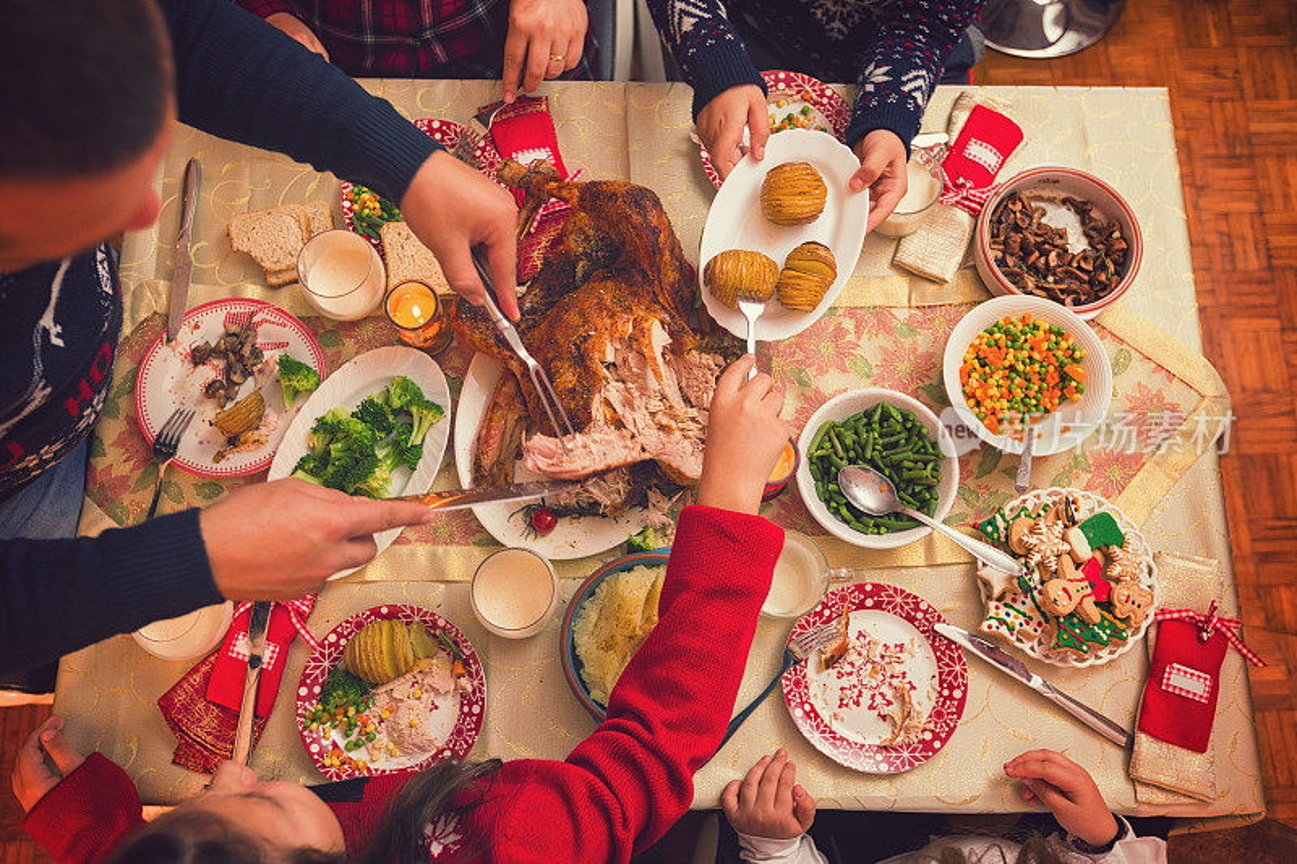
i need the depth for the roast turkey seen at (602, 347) around 90.9 cm
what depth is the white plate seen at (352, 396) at around 95.7 cm
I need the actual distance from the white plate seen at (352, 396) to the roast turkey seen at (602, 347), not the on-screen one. around 28.4 cm
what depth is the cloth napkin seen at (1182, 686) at around 87.8 cm
